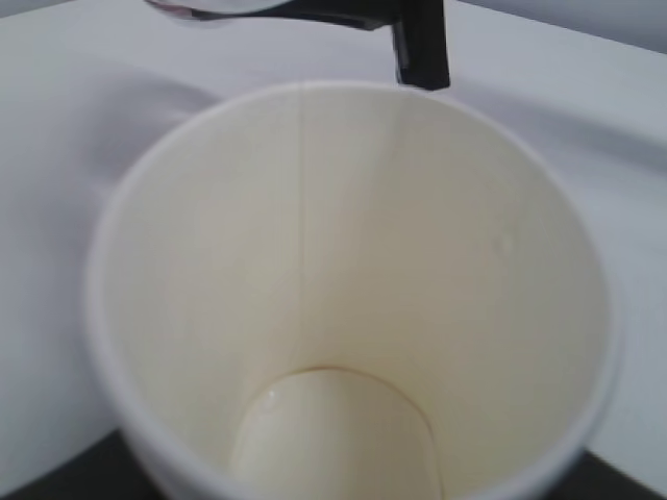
<question>I want to know how far pixel column 330, row 45 is from the camera.
(a) 68.9 centimeters (b) 41.3 centimeters (c) 24.8 centimeters</question>
<answer>(b) 41.3 centimeters</answer>
<question>Depth estimate for pixel column 635, row 53, please.
(a) 26.3 centimeters (b) 50.5 centimeters</question>
<answer>(b) 50.5 centimeters</answer>
<question>Can you tell me which is farther away, pixel column 417, row 420 or pixel column 663, row 361?
(a) pixel column 663, row 361 (b) pixel column 417, row 420</question>
<answer>(a) pixel column 663, row 361</answer>
